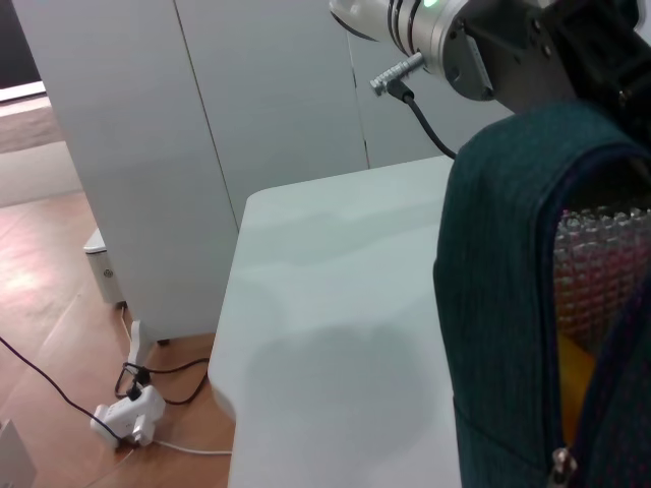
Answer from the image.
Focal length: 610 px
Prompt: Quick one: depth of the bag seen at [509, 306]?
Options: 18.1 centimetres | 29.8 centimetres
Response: 18.1 centimetres

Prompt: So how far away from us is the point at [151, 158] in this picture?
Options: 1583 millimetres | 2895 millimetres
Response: 1583 millimetres

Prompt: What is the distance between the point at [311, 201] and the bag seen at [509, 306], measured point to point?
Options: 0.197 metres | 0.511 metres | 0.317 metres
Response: 0.511 metres

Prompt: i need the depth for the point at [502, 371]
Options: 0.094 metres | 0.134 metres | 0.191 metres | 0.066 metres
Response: 0.191 metres

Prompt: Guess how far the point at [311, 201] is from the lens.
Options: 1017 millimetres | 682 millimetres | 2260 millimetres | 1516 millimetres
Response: 682 millimetres

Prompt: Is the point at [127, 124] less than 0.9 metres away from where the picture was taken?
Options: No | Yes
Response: No

